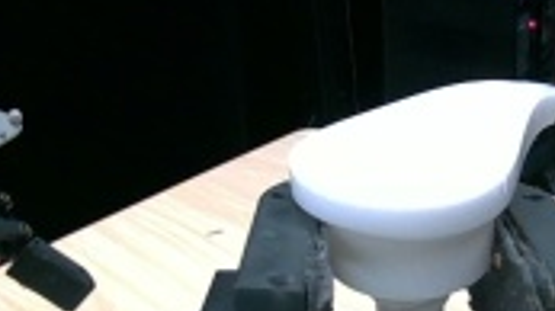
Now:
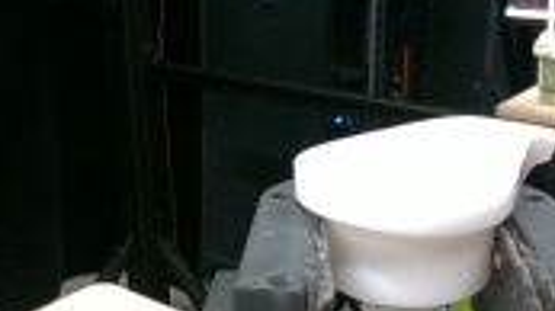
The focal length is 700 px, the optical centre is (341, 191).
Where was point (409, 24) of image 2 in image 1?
out of view
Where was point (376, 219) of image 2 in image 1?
moved
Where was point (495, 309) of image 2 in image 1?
on the gripper
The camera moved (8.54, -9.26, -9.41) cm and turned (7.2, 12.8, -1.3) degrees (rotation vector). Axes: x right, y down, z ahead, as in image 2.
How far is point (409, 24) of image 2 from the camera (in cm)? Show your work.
Same point in image 1: out of view, so can't triangulate
Depth by eye ≈ 222.2 cm
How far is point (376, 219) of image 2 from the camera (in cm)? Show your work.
Same point in image 1: it moved, so can't triangulate
Depth by eye ≈ 8.3 cm
